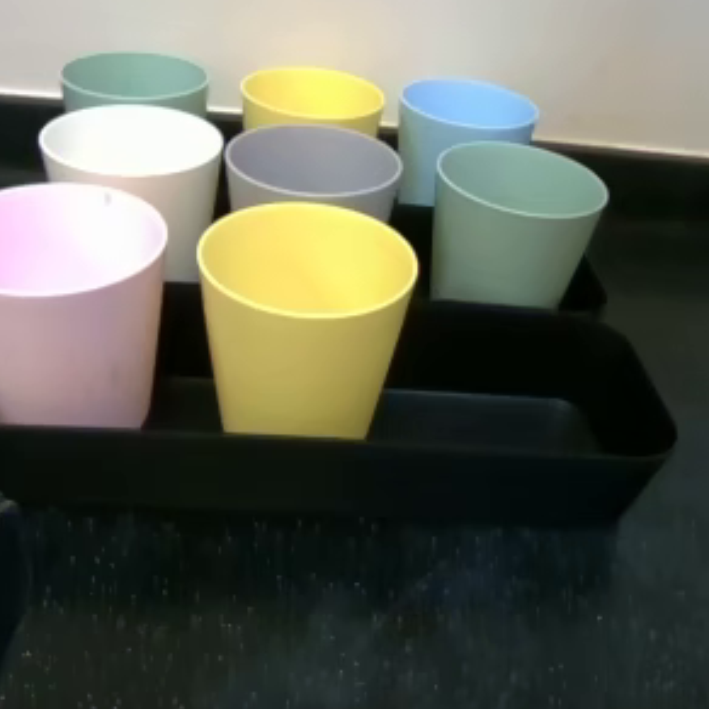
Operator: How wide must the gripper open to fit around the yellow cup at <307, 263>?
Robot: about 67 millimeters
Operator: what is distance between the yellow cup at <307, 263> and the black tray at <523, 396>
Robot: about 121 millimeters
